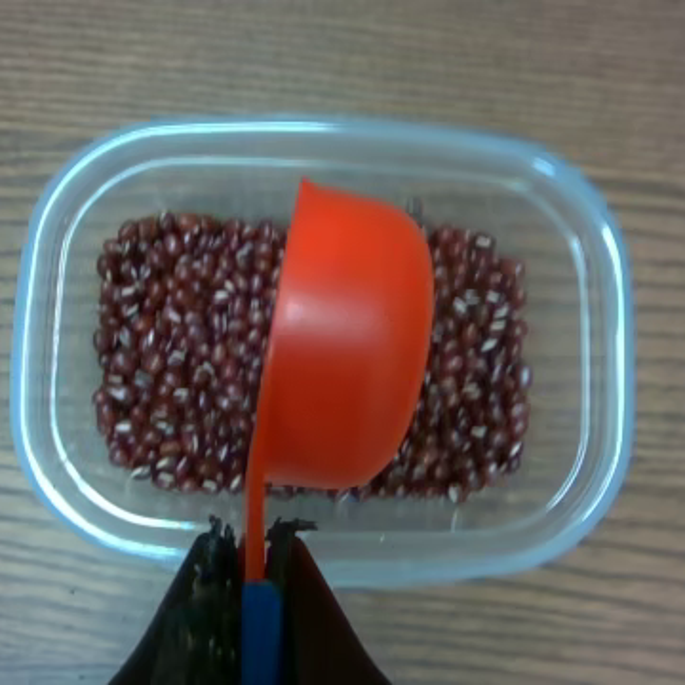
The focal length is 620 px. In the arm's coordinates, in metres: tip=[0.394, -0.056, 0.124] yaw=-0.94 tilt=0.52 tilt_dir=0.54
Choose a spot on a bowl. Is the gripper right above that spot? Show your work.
Bowl: pixel (223, 168)
Going straight down, the gripper lands at: (251, 481)
Error right in the picture ≈ -0.010 m
Error up in the picture ≈ 0.089 m
Picture right, in the arm's axes = (cos(yaw), sin(yaw)) = (cos(-0.94), sin(-0.94)) = (0.590, -0.808)
Picture up, in the arm's axes = (-sin(yaw), cos(yaw)) = (0.808, 0.590)
Move = error right · picture right + error up · picture up = -0.010 · (0.590, -0.808) + 0.089 · (0.808, 0.590) = (0.066, 0.061) m
New position = tip + move = (0.394, -0.056) + (0.066, 0.061) = (0.460, 0.005) m
Distance to move = √(0.066² + 0.061²) = 0.090 m
Lined up (within 0.02 m)? 0.090 ≥ 0.02, so no
